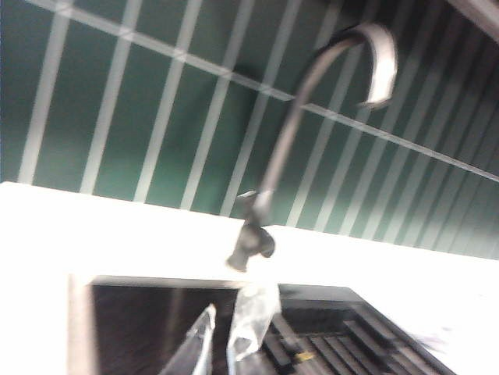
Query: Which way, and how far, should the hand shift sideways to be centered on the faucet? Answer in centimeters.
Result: 0.5 cm right
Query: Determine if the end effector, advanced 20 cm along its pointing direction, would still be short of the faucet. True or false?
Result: true
